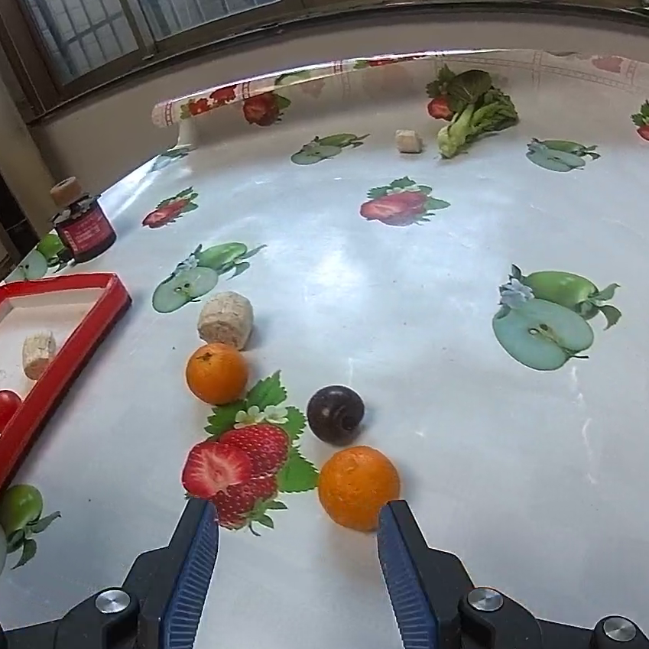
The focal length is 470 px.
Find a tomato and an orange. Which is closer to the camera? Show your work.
Tomato: pixel (4, 404), depth ≈ 29.1 cm
Orange: pixel (360, 479), depth ≈ 18.1 cm
Comparison: 18.1 < 29.1
Answer: orange
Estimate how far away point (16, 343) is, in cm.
38.9
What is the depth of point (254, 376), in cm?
27.5
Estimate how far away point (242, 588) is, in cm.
19.0
